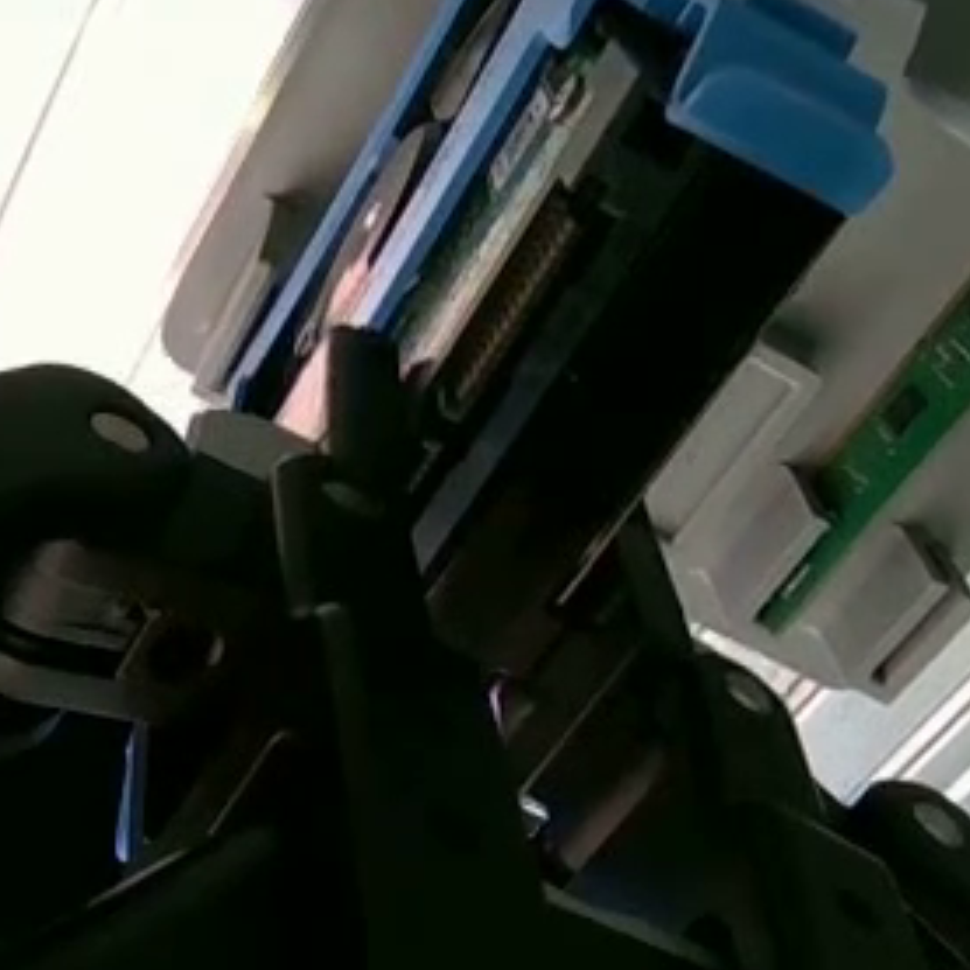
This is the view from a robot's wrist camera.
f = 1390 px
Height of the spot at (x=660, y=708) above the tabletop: 20.4 centimetres
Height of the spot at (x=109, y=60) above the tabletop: 0.0 centimetres
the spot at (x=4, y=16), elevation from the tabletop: 0.0 centimetres
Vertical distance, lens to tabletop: 30.8 centimetres
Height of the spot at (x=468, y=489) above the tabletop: 19.3 centimetres
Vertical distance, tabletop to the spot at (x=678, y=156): 18.9 centimetres
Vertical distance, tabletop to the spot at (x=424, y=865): 25.0 centimetres
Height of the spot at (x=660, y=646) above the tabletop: 19.8 centimetres
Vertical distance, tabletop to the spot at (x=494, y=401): 19.0 centimetres
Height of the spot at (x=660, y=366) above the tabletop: 19.5 centimetres
